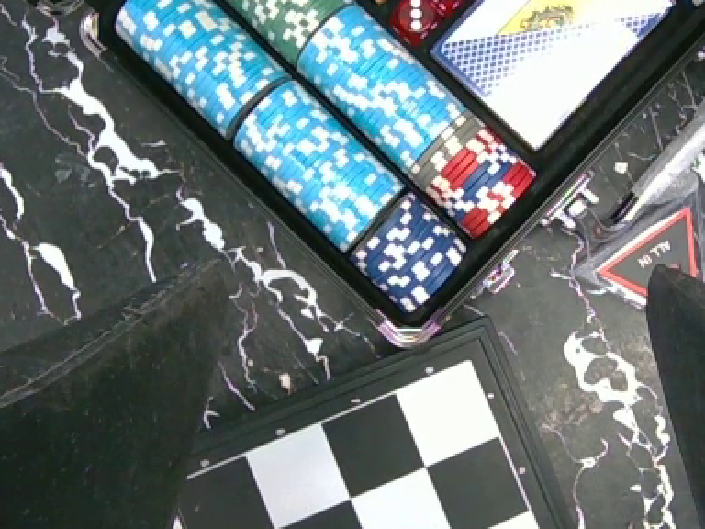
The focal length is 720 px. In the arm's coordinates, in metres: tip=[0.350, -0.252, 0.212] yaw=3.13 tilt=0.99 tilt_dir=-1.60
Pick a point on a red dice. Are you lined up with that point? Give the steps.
Red dice: at (415, 15)
Going straight down, the gripper lands at: (426, 279)
Gap right in the image ~ -0.006 m
Gap up in the image ~ 0.118 m
Image right, in the arm's axes = (cos(yaw), sin(yaw)) = (cos(3.13), sin(3.13)) = (-1.000, 0.012)
Image up, in the arm's axes = (-sin(yaw), cos(yaw)) = (-0.012, -1.000)
Move = gap right * image right + gap up * image up = -0.006 * (-1.000, 0.012) + 0.118 * (-0.012, -1.000) = (0.005, -0.118) m
Target = tip + move = (0.350, -0.252) + (0.005, -0.118) = (0.355, -0.370) m
Distance to move = sqrt(0.005**2 + (-0.118)**2) = 0.118 m
Lined up (within 0.02 m)? 0.118 >= 0.02, so no
